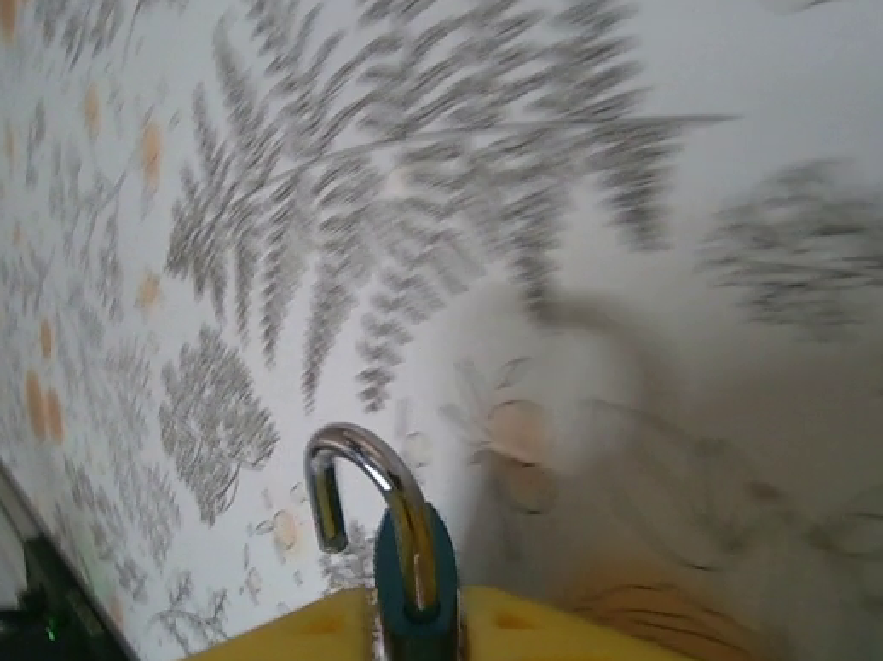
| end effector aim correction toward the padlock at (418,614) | 0.000 m to the left and 0.005 m up |
